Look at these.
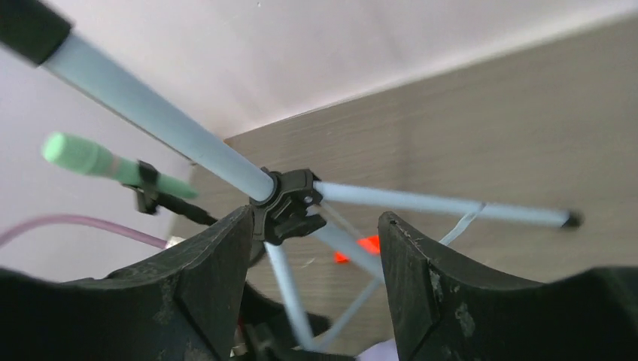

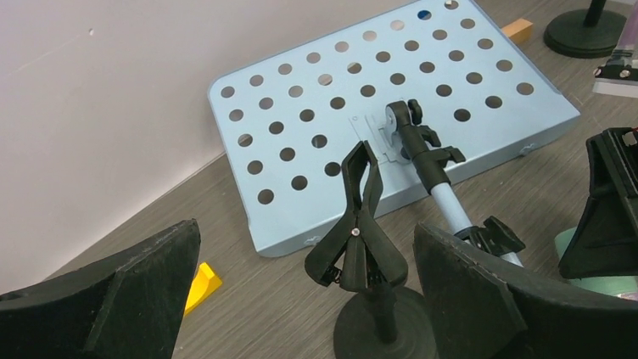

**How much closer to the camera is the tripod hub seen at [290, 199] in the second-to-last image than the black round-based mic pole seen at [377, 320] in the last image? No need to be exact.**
72 mm.

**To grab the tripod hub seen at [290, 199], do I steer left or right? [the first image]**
Left.

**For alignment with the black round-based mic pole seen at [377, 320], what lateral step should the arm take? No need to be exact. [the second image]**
Right: 56 mm.

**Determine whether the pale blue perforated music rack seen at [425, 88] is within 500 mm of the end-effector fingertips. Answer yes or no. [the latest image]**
Yes.

